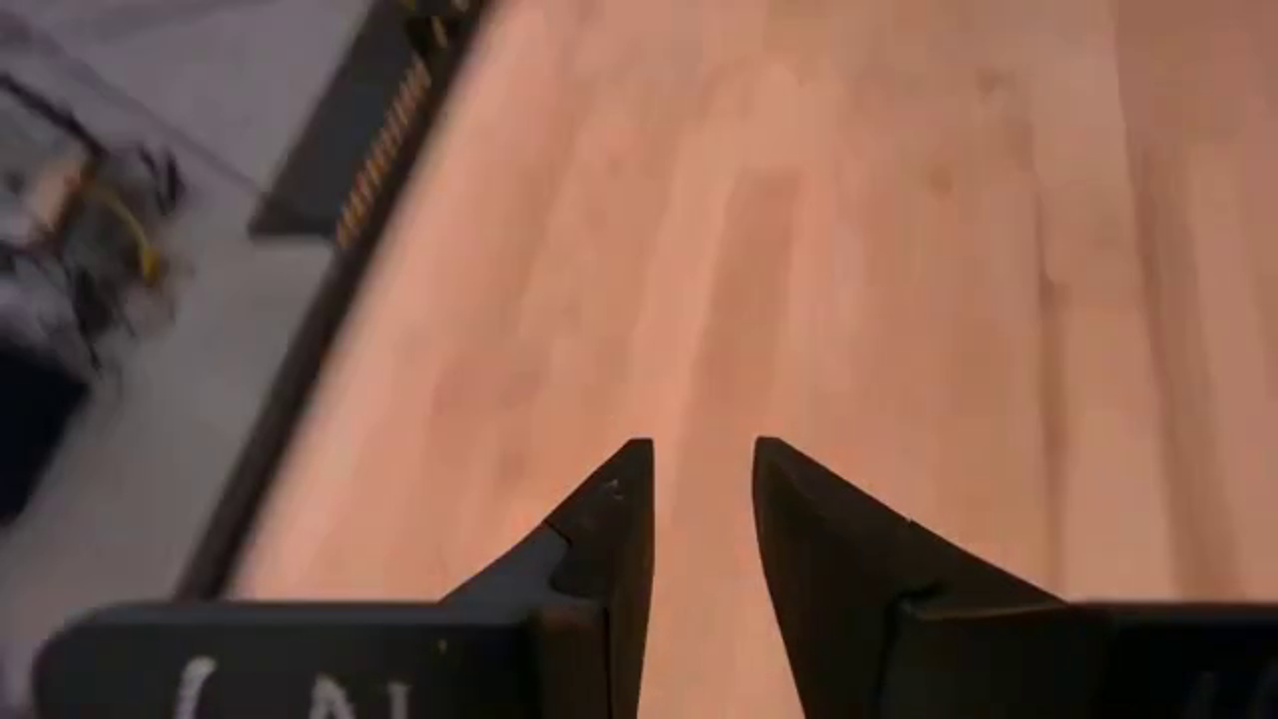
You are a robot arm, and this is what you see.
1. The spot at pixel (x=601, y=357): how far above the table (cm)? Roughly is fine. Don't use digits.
Zero centimetres.
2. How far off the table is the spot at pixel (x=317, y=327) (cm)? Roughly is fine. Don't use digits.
Two centimetres.
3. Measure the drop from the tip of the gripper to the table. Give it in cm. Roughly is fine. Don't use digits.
Twenty-five centimetres.
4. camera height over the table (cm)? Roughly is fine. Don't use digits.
Thirty-six centimetres.
